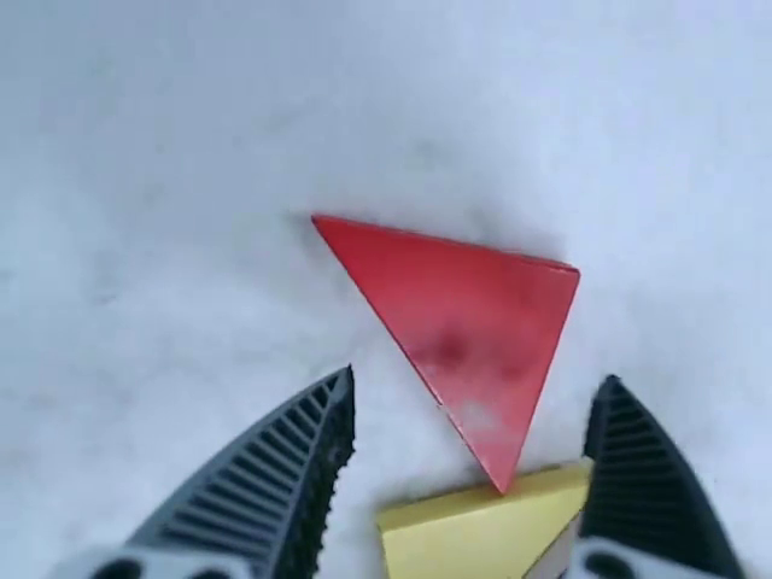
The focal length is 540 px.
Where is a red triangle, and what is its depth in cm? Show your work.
Position in the image: (465, 303)
Endpoints: (406, 356), (546, 258)
Size in pixels = √((546 − 406)² + (356 − 258)²) = 171 px
True size ≈ 4.4 cm
Distance = focal length × true size ÷ size in pixels = 540 × 4.4 ÷ 171 = 13.9 cm
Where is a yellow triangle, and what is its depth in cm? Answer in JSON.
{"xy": [484, 531], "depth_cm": 15.8}
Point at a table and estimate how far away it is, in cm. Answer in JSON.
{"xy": [182, 121], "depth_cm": 12.3}
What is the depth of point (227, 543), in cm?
8.0
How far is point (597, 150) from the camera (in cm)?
14.0
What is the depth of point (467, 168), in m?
0.136
